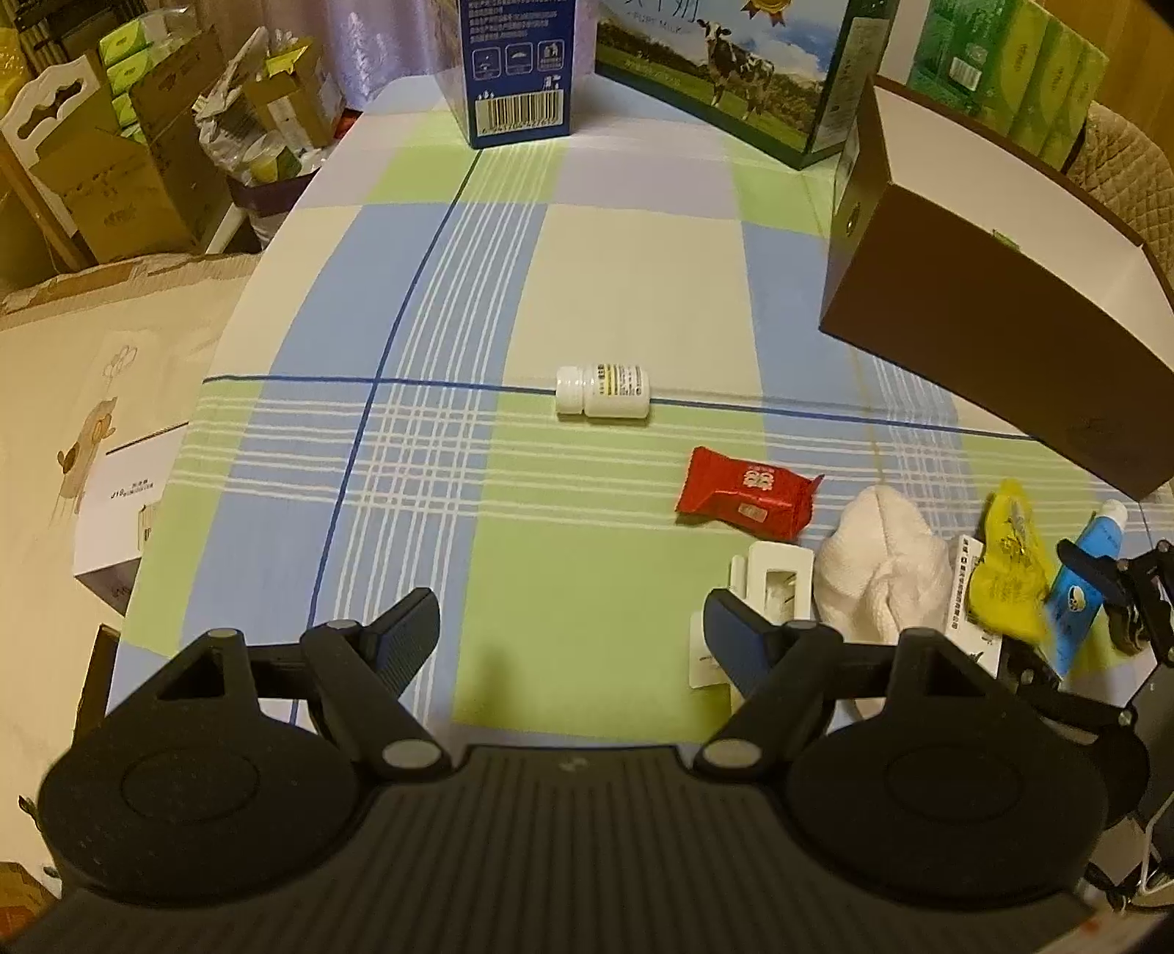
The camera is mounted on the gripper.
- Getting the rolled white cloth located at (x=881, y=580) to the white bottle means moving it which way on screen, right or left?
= left
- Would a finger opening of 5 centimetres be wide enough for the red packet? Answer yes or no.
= Yes.
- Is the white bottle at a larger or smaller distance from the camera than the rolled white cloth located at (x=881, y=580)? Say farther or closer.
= farther
